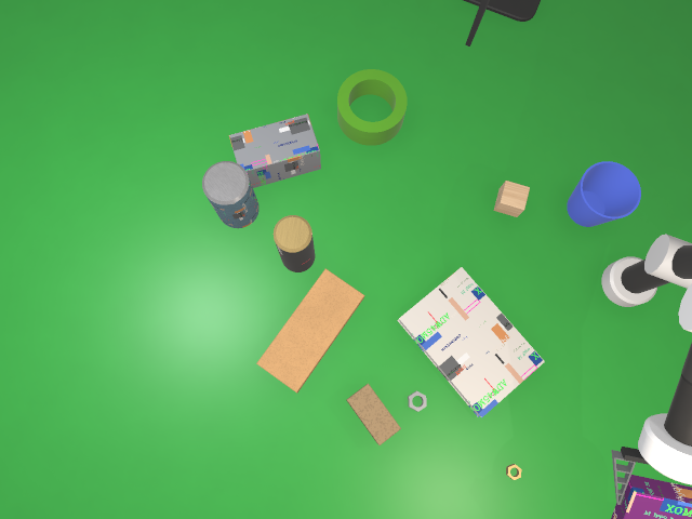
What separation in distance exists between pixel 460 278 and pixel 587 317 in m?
0.211

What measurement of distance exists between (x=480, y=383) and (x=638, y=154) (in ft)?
1.567

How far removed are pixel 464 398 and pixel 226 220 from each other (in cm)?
44.8

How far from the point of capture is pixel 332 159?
3.121 feet

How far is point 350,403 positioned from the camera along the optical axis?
81.4cm

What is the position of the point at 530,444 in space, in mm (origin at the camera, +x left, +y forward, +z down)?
(-272, 850, 274)

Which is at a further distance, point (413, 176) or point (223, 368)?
point (413, 176)

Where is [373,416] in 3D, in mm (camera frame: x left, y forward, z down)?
(-39, 811, 222)

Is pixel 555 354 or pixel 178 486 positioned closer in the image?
pixel 178 486

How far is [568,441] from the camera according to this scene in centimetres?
85.2

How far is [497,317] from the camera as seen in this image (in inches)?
34.30

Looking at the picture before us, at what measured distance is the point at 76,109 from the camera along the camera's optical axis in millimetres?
963

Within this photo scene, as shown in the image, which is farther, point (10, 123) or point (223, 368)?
point (10, 123)

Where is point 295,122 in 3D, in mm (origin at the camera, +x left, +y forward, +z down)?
(77, 886, -210)

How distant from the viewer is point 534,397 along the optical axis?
867mm

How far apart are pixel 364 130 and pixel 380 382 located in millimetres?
393

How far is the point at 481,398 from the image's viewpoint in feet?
2.763

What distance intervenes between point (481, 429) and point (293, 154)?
50.0 cm

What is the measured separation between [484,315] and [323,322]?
244mm

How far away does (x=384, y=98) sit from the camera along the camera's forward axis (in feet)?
3.209

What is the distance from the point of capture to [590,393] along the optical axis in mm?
870

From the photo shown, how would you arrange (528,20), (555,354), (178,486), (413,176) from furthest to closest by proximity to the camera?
1. (528,20)
2. (413,176)
3. (555,354)
4. (178,486)

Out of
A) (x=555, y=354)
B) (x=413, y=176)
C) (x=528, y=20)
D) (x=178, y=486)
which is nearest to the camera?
(x=178, y=486)
